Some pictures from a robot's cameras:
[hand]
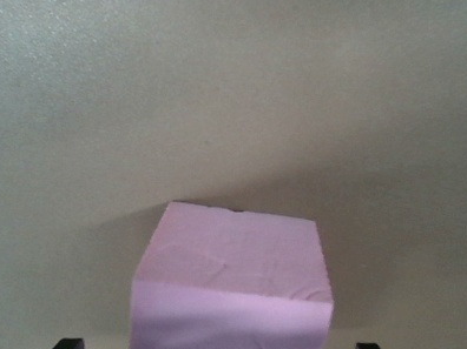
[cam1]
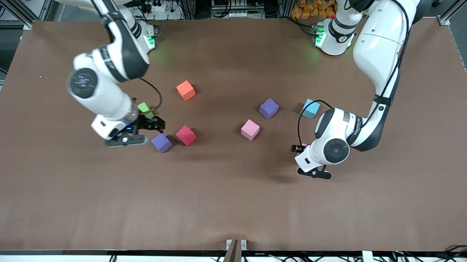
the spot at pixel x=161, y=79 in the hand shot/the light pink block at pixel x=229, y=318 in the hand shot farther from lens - the spot at pixel x=161, y=79 in the hand shot
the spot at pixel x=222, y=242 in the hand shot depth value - 0.169 m
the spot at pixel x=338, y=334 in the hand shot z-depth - 0.215 m
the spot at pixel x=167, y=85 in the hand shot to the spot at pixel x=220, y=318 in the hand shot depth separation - 0.034 m
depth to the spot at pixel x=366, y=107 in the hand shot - 0.176 m
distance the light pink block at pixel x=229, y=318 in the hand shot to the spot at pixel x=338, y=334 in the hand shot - 0.094 m
